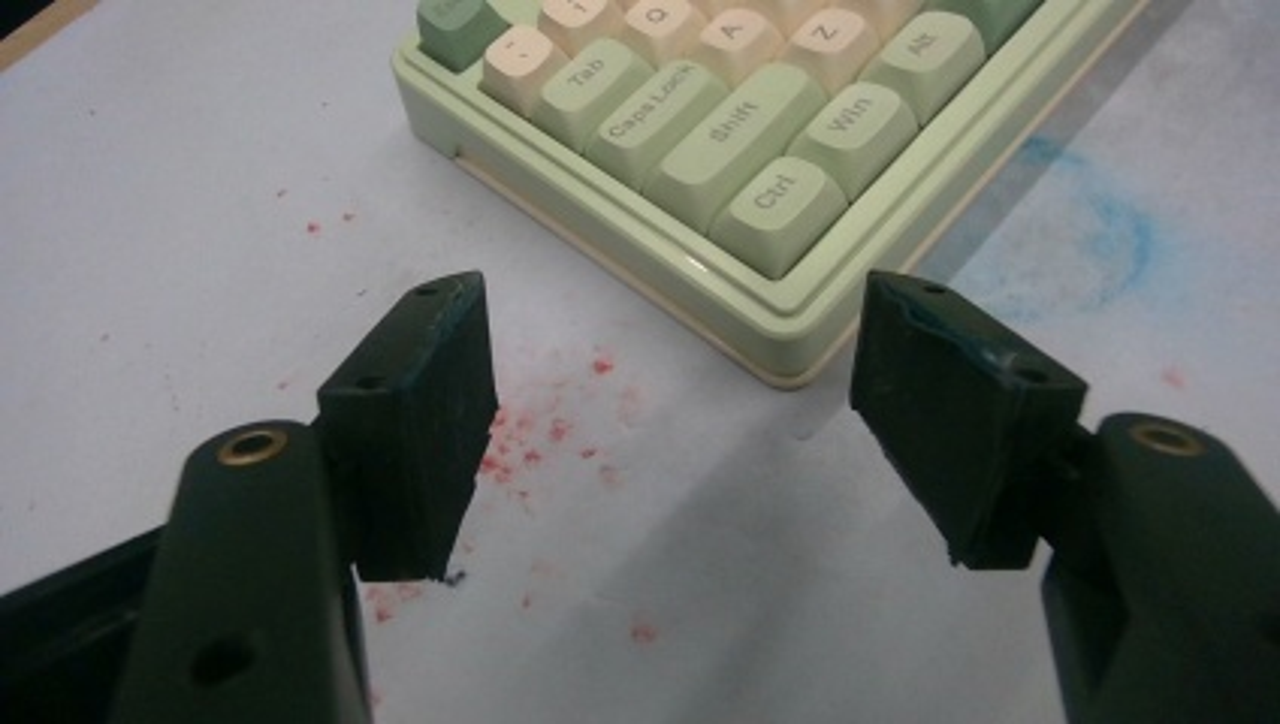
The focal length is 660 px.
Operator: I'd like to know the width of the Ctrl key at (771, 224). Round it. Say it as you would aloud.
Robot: Two centimetres
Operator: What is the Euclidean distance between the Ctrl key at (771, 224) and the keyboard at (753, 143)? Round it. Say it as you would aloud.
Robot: Two centimetres
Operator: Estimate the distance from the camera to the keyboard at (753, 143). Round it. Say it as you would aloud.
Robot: Thirteen centimetres
